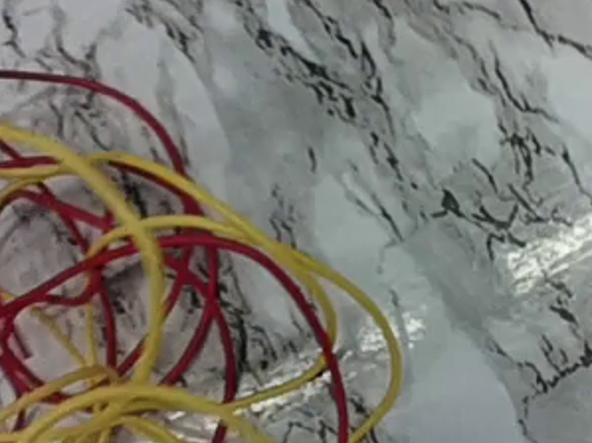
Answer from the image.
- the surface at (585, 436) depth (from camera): 12.0 centimeters
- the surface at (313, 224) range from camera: 13.8 centimeters
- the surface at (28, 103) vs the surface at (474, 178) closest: the surface at (474, 178)
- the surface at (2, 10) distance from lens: 16.6 centimeters
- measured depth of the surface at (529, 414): 12.3 centimeters
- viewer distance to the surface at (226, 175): 14.4 centimeters
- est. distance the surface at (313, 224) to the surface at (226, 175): 2.2 centimeters
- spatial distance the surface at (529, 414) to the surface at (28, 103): 13.5 centimeters
